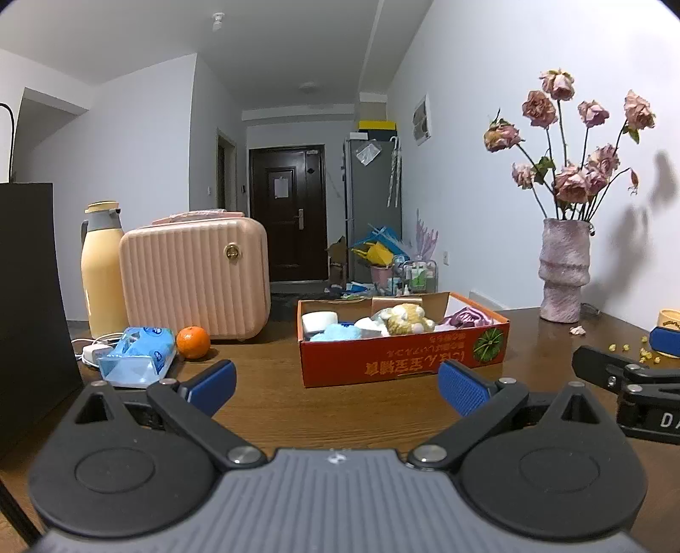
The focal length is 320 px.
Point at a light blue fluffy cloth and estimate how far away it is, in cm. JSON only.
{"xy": [337, 332], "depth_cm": 46.3}
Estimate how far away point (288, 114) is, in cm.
425.5
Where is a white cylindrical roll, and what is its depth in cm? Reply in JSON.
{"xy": [319, 320], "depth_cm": 51.3}
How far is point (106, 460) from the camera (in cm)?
4.5
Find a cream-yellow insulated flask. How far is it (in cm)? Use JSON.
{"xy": [101, 272], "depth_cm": 55.0}
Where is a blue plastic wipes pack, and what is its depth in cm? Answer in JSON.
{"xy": [140, 354], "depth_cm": 39.3}
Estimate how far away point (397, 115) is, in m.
2.981
